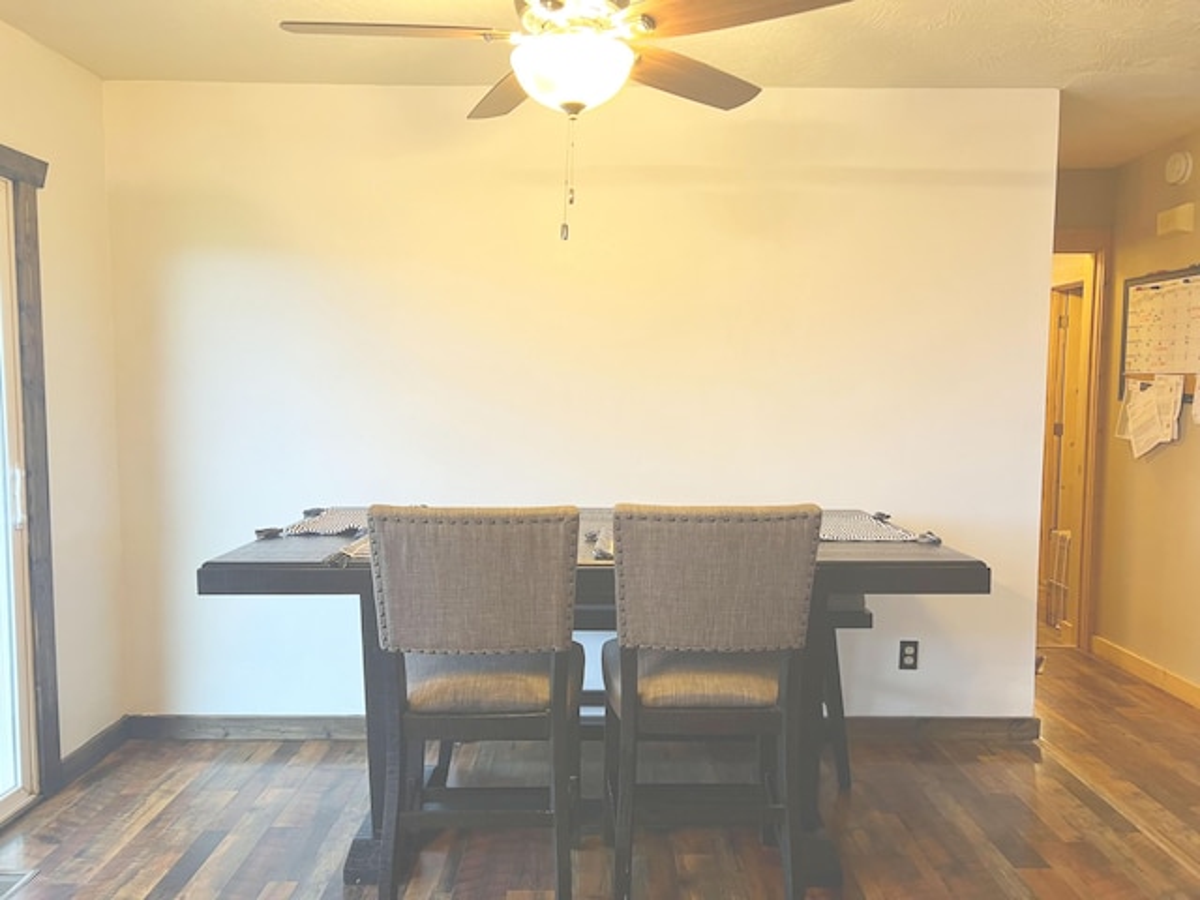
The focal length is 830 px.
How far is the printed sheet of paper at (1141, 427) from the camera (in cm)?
386.5
